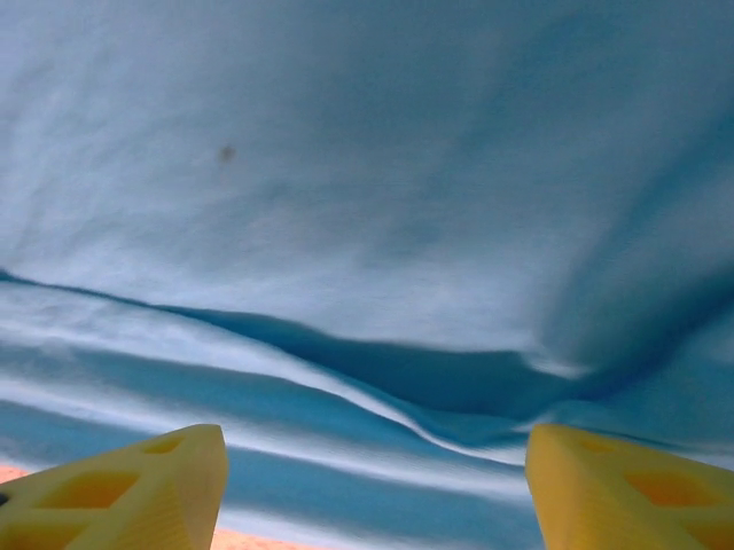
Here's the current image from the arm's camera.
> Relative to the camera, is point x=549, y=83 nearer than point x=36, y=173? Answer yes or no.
Yes
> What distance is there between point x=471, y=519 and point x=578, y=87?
Roughly 13 cm in a straight line.
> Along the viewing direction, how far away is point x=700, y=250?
Maybe 10 cm.
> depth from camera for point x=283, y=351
It's about 14 cm away.
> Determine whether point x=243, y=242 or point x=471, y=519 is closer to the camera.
The closer one is point x=243, y=242.
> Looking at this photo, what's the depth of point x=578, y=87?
Its depth is about 9 cm.
